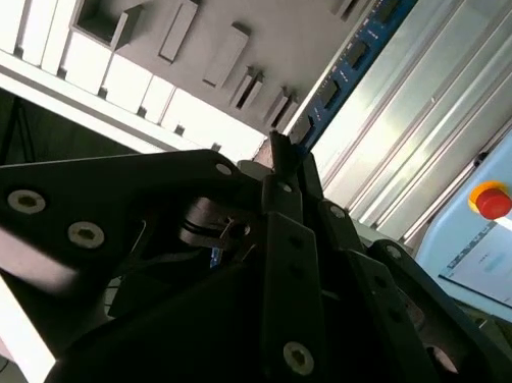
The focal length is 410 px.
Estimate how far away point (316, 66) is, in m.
0.36
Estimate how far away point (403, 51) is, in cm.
35.5
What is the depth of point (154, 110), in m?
0.39
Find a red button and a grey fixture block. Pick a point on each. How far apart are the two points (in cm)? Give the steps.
Red button: pixel (494, 204), depth ~ 37.6 cm
Grey fixture block: pixel (181, 20), depth ~ 33.3 cm
Difference across the image ~ 32.4 cm
Depth difference = 37.6 - 33.3 = 4.3 cm
Distance = sqrt(difference across the image**2 + depth difference**2) = sqrt(32.4**2 + 4.3**2) = 32.7 cm
